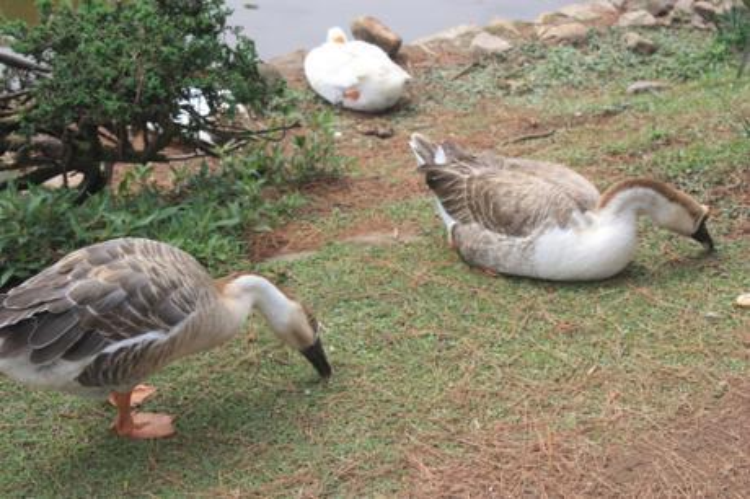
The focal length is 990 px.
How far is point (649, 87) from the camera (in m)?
8.430
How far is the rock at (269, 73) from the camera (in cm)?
850.8
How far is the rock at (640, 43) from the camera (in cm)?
949.2
